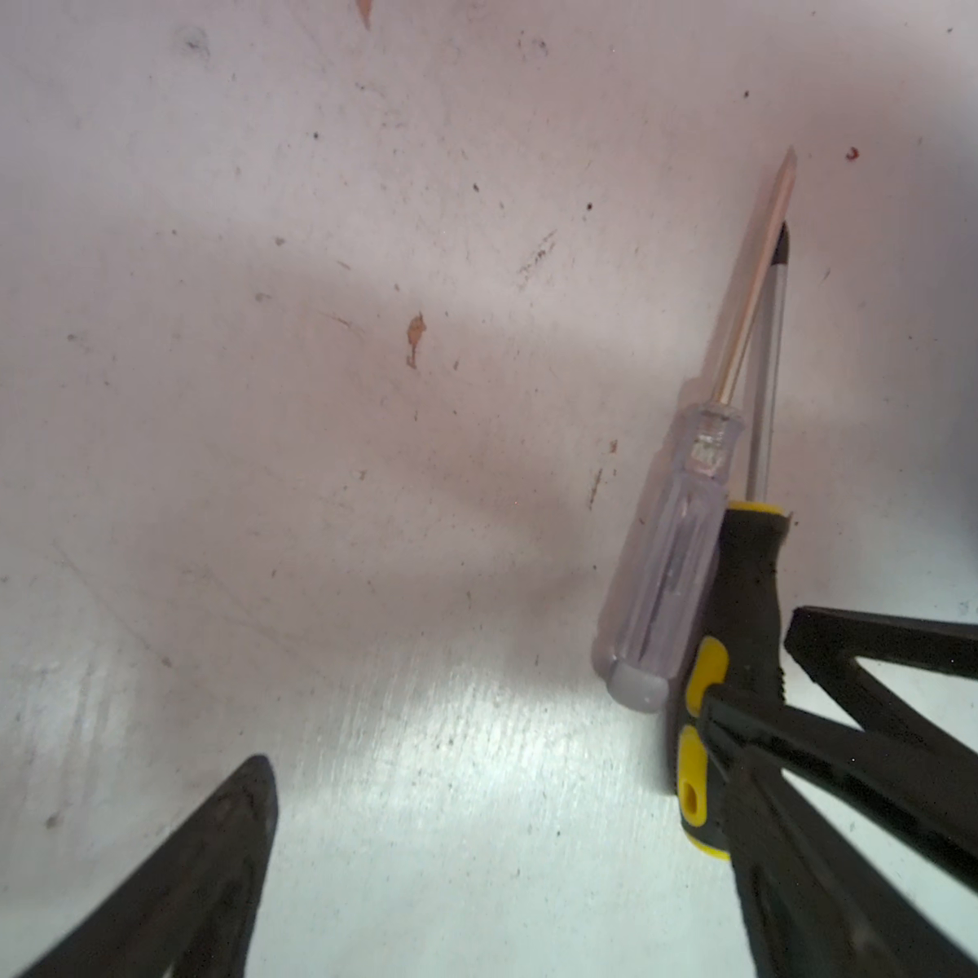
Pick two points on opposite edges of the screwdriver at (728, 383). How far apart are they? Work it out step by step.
Real size ≈ 14.9 cm
Endpoints: (632, 708), (795, 157)
Apparent size = sqrt((795 - 632)^2 + (708 - 157)^2) = 575 px
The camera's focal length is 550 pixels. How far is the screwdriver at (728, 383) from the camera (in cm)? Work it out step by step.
Depth = focal length * real size / apparent size = 550 * 14.9 / 575 = 14.3 cm
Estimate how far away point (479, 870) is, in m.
0.135
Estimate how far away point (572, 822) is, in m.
0.145
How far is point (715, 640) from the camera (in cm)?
14.3
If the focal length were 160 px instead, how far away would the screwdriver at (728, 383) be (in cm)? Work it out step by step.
Depth = focal length * real size / apparent size = 160 * 14.9 / 575 = 4.1 cm
